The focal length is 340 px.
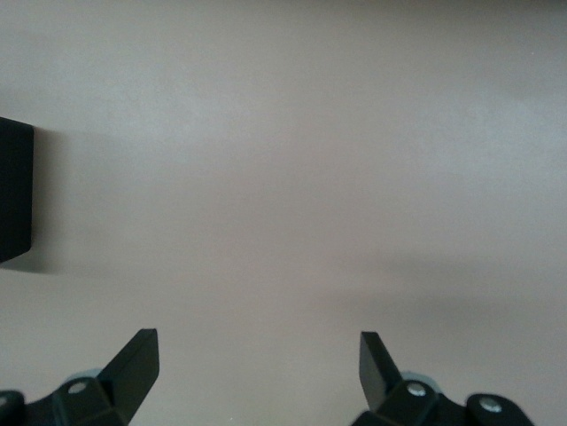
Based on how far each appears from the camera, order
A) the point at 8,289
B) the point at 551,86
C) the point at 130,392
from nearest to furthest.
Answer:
1. the point at 130,392
2. the point at 551,86
3. the point at 8,289

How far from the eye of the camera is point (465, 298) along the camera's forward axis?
59.7 centimetres

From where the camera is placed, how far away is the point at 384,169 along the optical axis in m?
0.57

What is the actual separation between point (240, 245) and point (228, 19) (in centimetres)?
37.3

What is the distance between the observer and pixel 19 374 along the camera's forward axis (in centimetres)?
63.9

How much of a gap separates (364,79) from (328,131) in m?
0.10

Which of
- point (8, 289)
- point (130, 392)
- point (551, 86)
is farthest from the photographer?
point (8, 289)

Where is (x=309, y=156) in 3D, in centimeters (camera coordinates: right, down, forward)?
(4.0, -9.7, 57.6)

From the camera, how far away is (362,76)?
55.8cm

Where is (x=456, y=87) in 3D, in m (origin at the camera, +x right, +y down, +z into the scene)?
(0.279, -0.207, 0.555)

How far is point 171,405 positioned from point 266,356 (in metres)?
0.21

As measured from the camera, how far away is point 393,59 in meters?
0.55

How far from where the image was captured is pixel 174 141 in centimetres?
58.0

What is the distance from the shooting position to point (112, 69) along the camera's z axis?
0.57m

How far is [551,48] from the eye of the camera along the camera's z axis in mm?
544

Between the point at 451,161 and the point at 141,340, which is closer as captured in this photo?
the point at 141,340

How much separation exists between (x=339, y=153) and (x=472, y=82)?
243mm

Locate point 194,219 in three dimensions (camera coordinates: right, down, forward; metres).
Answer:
(-0.158, 0.009, 0.595)

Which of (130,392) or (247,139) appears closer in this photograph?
(130,392)

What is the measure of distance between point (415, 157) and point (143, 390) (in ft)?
1.77

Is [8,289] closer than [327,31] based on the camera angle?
No

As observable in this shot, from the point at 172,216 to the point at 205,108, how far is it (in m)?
0.19

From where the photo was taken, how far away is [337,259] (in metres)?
0.59
